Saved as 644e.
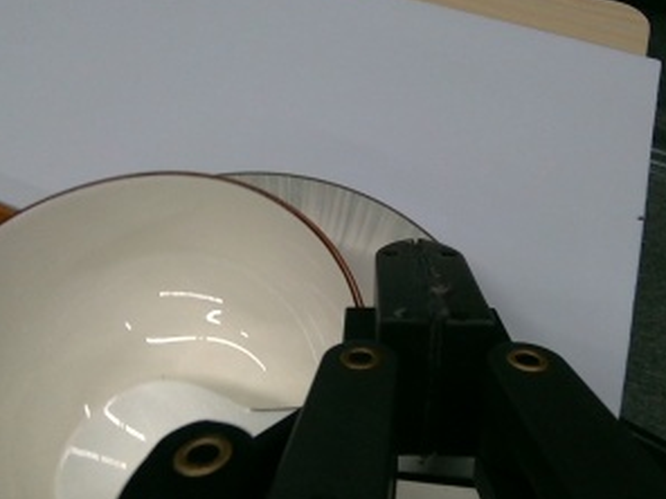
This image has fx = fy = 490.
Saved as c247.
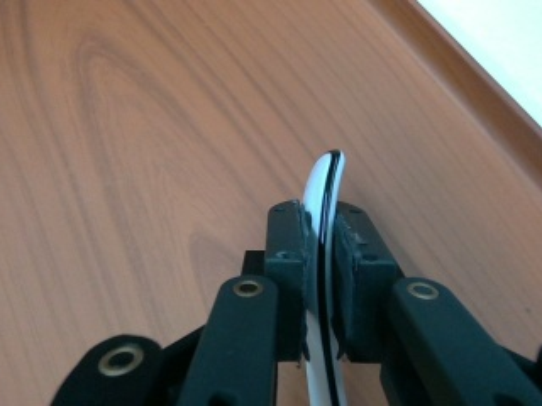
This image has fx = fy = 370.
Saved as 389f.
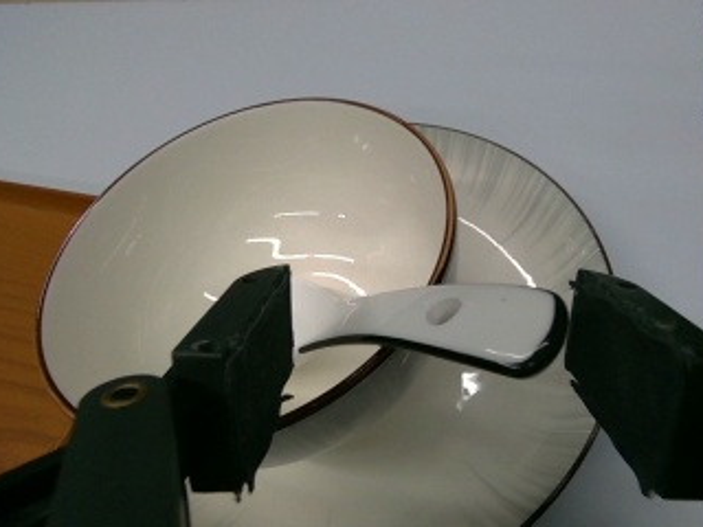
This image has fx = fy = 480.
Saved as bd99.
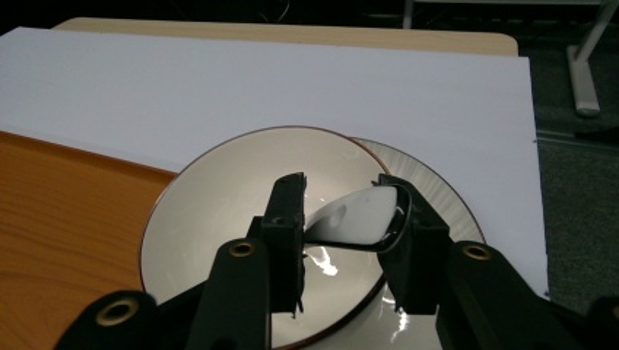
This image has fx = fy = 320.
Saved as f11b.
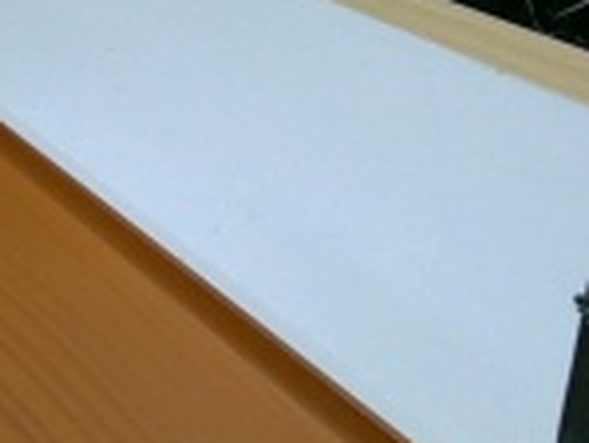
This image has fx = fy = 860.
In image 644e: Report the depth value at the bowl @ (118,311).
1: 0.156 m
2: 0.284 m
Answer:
1
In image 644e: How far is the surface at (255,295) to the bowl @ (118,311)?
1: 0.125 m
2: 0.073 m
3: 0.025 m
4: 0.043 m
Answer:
4
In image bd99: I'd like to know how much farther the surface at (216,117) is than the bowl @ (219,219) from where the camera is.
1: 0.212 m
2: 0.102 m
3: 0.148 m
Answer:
3
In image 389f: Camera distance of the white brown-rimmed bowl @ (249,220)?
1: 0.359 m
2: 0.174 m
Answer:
2
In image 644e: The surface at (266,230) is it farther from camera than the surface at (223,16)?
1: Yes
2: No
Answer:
2
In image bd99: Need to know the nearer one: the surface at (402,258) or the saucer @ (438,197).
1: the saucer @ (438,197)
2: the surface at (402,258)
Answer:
2
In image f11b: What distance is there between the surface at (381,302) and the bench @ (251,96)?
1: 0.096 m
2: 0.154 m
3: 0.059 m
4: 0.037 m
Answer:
2
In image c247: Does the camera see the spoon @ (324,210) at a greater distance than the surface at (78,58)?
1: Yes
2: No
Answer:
2
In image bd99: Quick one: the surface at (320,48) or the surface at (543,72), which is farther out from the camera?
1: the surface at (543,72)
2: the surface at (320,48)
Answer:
1
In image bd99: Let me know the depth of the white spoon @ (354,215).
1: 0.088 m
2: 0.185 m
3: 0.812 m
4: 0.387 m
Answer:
1
